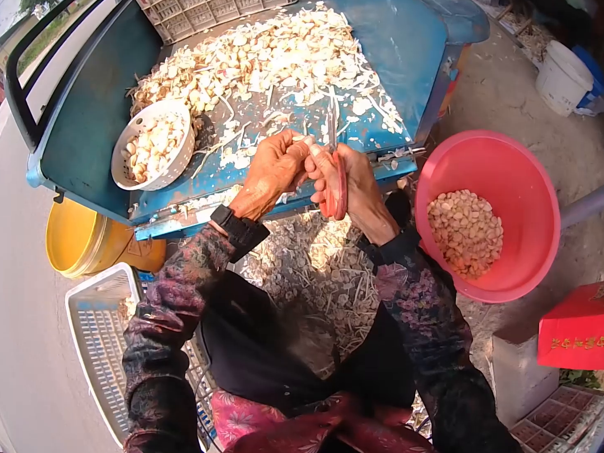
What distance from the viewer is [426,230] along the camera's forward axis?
0.438m

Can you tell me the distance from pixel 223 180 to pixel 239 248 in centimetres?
19.4

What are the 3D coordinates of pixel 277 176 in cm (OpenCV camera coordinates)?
(-2.8, -5.7, 28.9)

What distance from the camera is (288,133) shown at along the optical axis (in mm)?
321

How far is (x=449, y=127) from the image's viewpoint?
0.754 meters

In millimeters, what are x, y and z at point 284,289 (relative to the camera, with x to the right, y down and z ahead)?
(-52, 190, 744)

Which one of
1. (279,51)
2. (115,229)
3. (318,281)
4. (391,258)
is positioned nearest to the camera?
(391,258)

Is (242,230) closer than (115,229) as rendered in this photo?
Yes

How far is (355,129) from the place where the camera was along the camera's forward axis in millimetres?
439

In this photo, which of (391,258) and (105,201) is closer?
(391,258)

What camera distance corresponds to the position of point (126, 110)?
0.470m

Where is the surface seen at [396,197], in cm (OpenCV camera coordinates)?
(29.0, -8.7, 74.1)

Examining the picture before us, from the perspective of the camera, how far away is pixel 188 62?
45.2 centimetres

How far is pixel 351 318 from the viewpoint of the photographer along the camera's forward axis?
0.697 meters

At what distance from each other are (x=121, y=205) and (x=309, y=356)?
0.610 meters

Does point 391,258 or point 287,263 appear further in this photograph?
point 287,263

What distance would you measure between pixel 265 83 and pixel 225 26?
1.361 feet

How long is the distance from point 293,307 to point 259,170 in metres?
0.534

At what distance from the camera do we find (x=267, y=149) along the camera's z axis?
0.297 metres

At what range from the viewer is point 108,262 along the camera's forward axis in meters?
0.550

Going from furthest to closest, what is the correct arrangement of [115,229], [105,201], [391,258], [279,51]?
[115,229] → [279,51] → [105,201] → [391,258]

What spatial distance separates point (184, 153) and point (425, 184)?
18.31 inches

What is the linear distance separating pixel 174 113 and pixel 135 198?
8.20 inches
